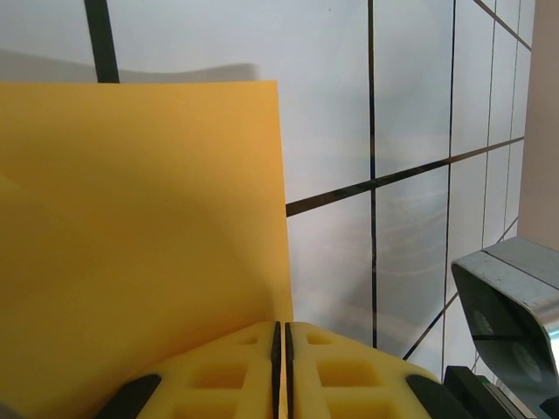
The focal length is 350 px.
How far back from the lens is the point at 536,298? 8.3 cm
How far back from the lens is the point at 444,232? 21.7 cm
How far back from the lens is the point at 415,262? 18.6 cm
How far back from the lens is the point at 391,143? 15.1 cm
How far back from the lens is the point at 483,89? 25.7 cm
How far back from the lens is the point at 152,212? 6.8 cm
